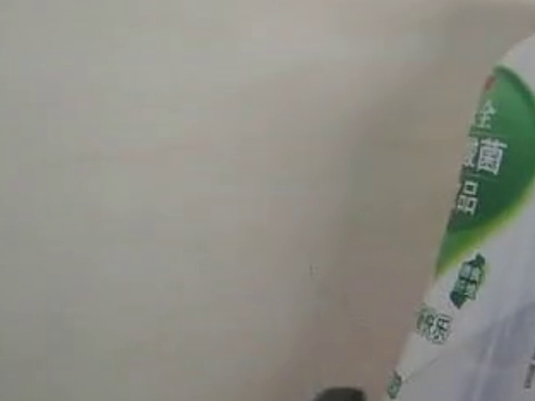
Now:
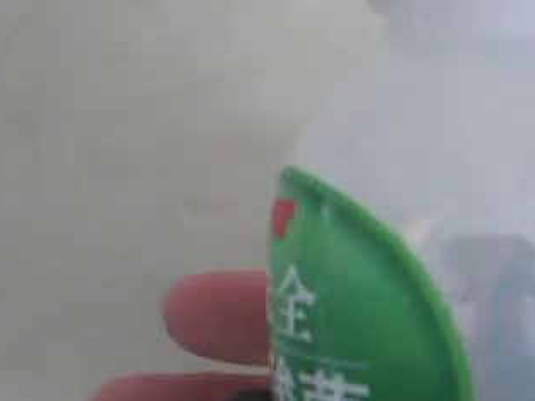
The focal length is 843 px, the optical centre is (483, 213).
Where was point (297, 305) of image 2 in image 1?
moved
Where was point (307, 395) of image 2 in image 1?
moved
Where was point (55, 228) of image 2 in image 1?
out of view
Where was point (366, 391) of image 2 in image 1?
moved
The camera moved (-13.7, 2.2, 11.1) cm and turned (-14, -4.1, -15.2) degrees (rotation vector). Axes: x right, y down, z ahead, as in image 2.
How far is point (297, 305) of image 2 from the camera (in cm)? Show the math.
Match in image 1: it moved, so can't triangulate
Depth: about 9.6 cm
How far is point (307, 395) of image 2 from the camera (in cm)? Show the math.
Match in image 1: it moved, so can't triangulate
Depth: about 9.6 cm
